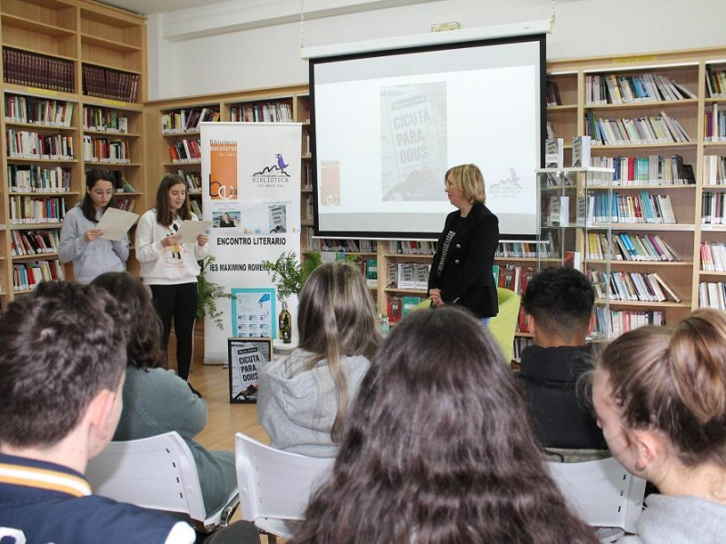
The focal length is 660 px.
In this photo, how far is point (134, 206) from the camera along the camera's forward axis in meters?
7.15

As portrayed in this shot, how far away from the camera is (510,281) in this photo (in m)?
5.64

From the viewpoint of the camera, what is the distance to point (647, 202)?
516cm

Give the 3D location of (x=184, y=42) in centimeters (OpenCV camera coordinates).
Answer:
(-194, -250, 715)

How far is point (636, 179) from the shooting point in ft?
16.9

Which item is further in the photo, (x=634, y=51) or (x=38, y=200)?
(x=38, y=200)

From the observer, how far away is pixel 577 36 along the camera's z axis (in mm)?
5368

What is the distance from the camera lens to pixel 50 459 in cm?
97

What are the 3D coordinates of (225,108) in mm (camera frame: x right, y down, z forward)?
(-1371, -1635, 6563)

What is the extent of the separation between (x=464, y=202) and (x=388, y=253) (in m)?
2.11

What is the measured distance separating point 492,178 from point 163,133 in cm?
366

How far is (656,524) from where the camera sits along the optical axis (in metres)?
0.99

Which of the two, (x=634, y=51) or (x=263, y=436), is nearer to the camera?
(x=263, y=436)

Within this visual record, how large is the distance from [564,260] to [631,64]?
1.80m

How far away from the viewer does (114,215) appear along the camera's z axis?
4483 mm

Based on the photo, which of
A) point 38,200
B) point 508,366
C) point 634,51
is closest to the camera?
point 508,366

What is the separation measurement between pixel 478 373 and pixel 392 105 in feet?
16.4

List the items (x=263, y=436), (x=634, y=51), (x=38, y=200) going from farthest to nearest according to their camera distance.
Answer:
(x=38, y=200)
(x=634, y=51)
(x=263, y=436)

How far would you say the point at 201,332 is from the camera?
7.07m

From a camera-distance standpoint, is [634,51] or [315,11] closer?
[634,51]

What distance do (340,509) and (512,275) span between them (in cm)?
499

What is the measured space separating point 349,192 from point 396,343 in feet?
16.6

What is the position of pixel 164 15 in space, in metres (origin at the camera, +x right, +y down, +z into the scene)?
(-2.12, -2.74, 7.02)
